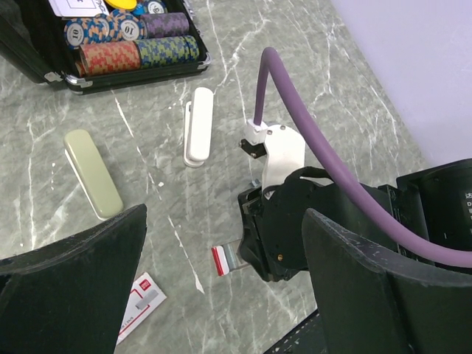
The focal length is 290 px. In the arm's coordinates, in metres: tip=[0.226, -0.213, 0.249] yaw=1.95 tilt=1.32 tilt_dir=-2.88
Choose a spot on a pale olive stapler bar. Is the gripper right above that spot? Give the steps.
Pale olive stapler bar: at (92, 173)
Spot straight below the gripper: (147, 264)
Offset right in the picture ≈ -0.078 m
Offset up in the picture ≈ 0.086 m
Picture right, in the arm's axes = (cos(yaw), sin(yaw)) = (cos(1.95), sin(1.95)) = (-0.370, 0.929)
Picture up, in the arm's axes = (-sin(yaw), cos(yaw)) = (-0.929, -0.370)
Move = offset right × picture right + offset up × picture up = -0.078 × (-0.370, 0.929) + 0.086 × (-0.929, -0.370) = (-0.051, -0.104) m
Target = tip + move = (0.226, -0.213) + (-0.051, -0.104) = (0.175, -0.317) m
Distance to move = √((-0.051)² + (-0.104)²) = 0.116 m
Lined up (within 0.02 m)? 0.116 ≥ 0.02, so no
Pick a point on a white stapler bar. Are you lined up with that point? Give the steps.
White stapler bar: at (200, 125)
Spot straight below the gripper: (147, 264)
Offset right in the picture ≈ 0.037 m
Offset up in the picture ≈ 0.178 m
Picture right, in the arm's axes = (cos(yaw), sin(yaw)) = (cos(1.95), sin(1.95)) = (-0.370, 0.929)
Picture up, in the arm's axes = (-sin(yaw), cos(yaw)) = (-0.929, -0.370)
Move = offset right × picture right + offset up × picture up = 0.037 × (-0.370, 0.929) + 0.178 × (-0.929, -0.370) = (-0.179, -0.031) m
Target = tip + move = (0.226, -0.213) + (-0.179, -0.031) = (0.047, -0.244) m
Distance to move = √((-0.179)² + (-0.031)²) = 0.182 m
Lined up (within 0.02 m)? 0.182 ≥ 0.02, so no
